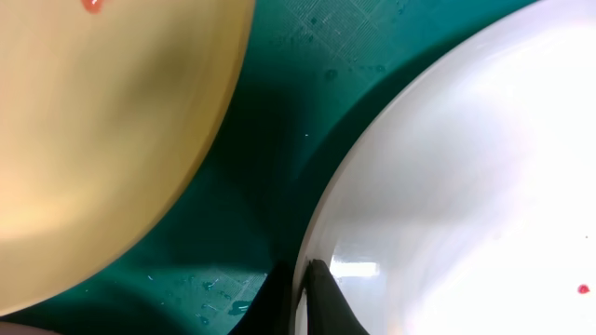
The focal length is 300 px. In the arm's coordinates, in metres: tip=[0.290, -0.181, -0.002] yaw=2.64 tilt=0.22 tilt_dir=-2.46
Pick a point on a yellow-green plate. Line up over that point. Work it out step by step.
Yellow-green plate: pixel (113, 140)
Going straight down, the gripper lands at: (295, 265)
Error right in the picture ≈ -0.051 m
Error up in the picture ≈ 0.044 m
Picture right, in the arm's axes = (cos(yaw), sin(yaw)) = (cos(2.64), sin(2.64)) = (-0.877, 0.481)
Picture up, in the arm's axes = (-sin(yaw), cos(yaw)) = (-0.481, -0.877)
Move = error right × picture right + error up × picture up = -0.051 × (-0.877, 0.481) + 0.044 × (-0.481, -0.877) = (0.024, -0.063) m
Target = tip + move = (0.290, -0.181) + (0.024, -0.063) = (0.314, -0.244) m
Distance to move = √(0.024² + (-0.063)²) = 0.067 m
Already lined up (within 0.02 m)? 0.067 ≥ 0.02, so no
